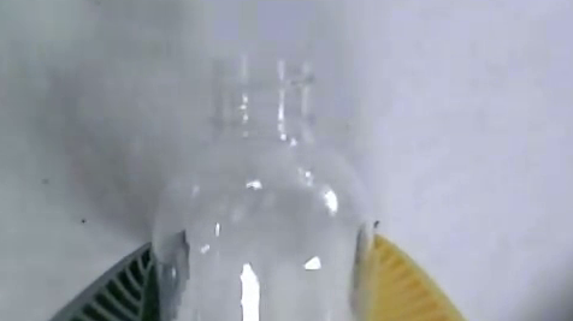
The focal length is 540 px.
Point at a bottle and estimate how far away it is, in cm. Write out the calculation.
Location: (260, 235)
Edge pixels: (153, 241), (370, 241)
Apparent size = 370 - 153 = 217 px
True size ≈ 5.6 cm
Depth = focal length × true size / apparent size = 540 × 5.6 / 217 = 13.9 cm
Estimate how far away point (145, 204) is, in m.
0.125
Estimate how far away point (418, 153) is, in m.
0.137
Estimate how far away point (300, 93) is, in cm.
12.8
